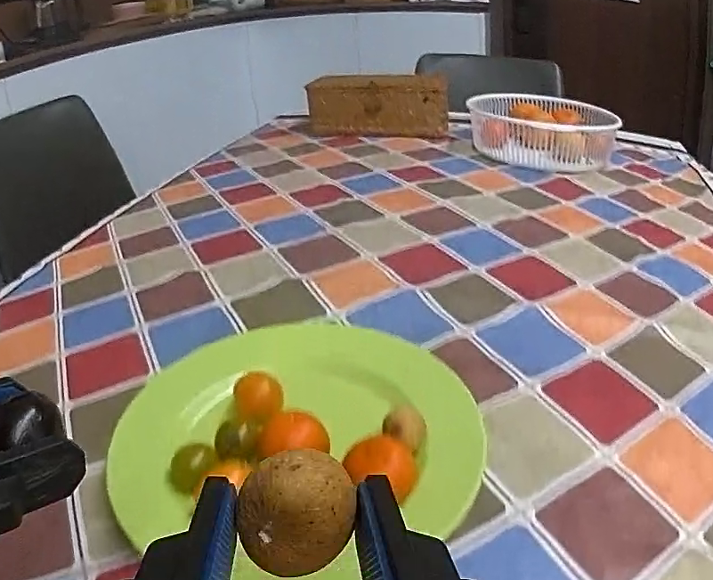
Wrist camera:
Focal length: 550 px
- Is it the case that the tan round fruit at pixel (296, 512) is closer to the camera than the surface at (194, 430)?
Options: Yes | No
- Yes
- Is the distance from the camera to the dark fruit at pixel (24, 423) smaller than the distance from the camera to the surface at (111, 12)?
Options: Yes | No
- Yes
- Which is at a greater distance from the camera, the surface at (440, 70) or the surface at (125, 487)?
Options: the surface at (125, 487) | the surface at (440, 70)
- the surface at (440, 70)
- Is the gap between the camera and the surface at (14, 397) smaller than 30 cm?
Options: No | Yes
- Yes
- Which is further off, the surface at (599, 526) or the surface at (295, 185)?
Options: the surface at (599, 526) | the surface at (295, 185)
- the surface at (295, 185)
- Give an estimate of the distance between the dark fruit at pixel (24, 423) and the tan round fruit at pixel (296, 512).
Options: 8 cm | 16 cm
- 8 cm
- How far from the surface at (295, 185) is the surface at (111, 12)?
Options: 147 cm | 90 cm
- 147 cm
